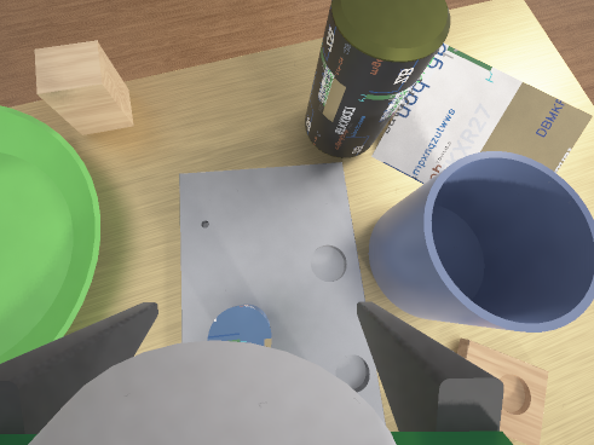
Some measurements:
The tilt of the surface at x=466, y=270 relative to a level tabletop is 0°.
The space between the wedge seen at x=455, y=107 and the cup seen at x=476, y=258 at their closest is 0.008 meters.
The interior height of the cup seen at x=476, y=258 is 0.087 meters.
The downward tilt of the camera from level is 75°.
